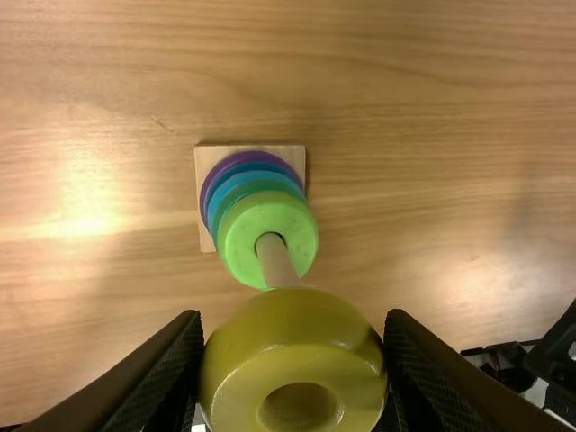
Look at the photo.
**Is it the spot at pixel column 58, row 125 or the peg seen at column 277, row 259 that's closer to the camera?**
the peg seen at column 277, row 259

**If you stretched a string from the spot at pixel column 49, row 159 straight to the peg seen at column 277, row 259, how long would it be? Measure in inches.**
8.1 inches

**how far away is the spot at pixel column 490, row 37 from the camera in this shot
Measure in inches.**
11.6 inches

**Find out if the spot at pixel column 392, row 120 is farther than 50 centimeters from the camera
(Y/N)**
N

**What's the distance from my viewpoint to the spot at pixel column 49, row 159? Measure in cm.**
25.7 centimeters

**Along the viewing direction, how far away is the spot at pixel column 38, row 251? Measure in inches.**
10.8 inches

